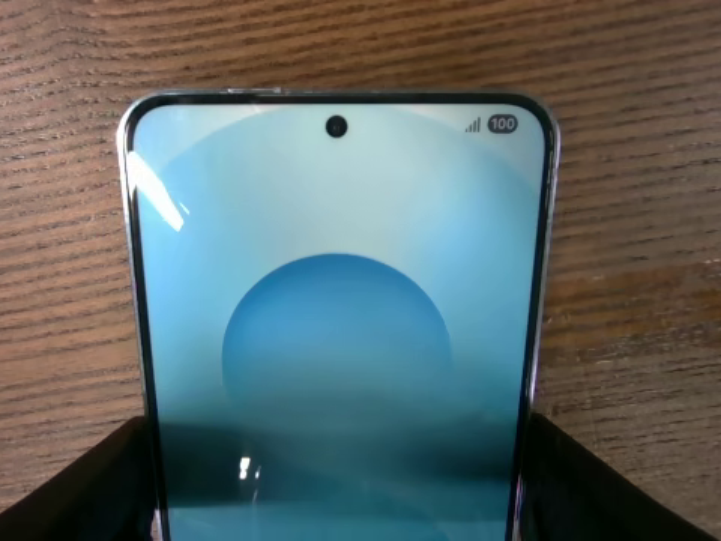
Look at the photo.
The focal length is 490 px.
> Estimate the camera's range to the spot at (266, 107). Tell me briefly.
It's about 7.4 centimetres away.
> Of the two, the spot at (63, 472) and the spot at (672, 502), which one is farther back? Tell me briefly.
I'd go with the spot at (672, 502).
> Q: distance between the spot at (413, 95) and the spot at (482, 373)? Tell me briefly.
Around 4.8 centimetres, point to point.
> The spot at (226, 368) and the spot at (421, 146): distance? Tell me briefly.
My estimate is 4.9 centimetres.
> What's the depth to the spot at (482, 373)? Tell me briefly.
About 8.5 centimetres.
